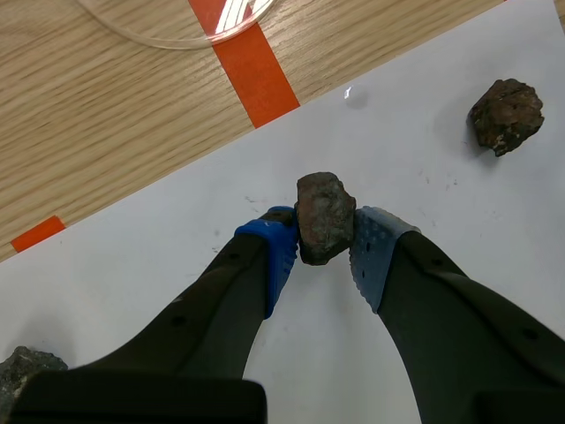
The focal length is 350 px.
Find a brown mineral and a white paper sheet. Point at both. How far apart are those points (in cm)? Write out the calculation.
Brown mineral: at (326, 216), depth ≈ 12.4 cm
White paper sheet: at (415, 150), depth ≈ 13.9 cm
Difference across the image ≈ 4.6 cm
Depth difference = 13.9 - 12.4 = 1.5 cm
Total distance = √(difference across the image² + depth difference²) = √(4.6² + 1.5²) = 4.8 cm
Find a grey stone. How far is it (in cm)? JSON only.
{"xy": [22, 372], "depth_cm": 12.0}
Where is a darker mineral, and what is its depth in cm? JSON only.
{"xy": [505, 116], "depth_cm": 12.5}
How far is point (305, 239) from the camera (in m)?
0.125
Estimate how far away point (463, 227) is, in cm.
14.4
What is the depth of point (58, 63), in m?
0.123
